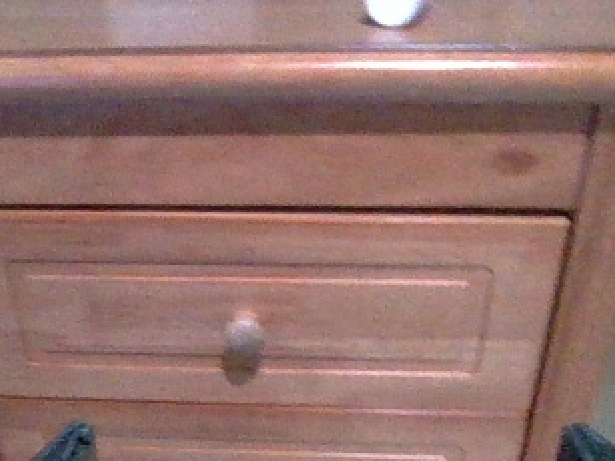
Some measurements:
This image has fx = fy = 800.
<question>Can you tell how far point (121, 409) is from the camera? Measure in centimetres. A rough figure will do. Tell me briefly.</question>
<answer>It's roughly 55 centimeters from the lens.</answer>
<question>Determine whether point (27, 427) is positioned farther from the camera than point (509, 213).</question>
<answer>yep</answer>
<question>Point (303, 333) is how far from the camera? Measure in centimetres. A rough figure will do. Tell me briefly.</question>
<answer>Around 51 centimeters.</answer>
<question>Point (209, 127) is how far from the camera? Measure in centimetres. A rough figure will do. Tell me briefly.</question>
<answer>Estimated at 45 centimeters.</answer>
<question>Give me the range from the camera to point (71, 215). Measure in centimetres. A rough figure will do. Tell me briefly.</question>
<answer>48 centimeters, roughly.</answer>
